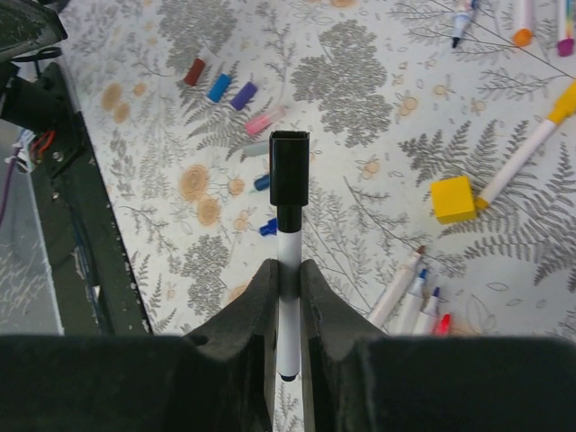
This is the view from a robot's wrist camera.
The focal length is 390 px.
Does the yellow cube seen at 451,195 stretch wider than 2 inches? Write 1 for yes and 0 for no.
0
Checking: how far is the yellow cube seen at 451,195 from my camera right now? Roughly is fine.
10 inches or so.
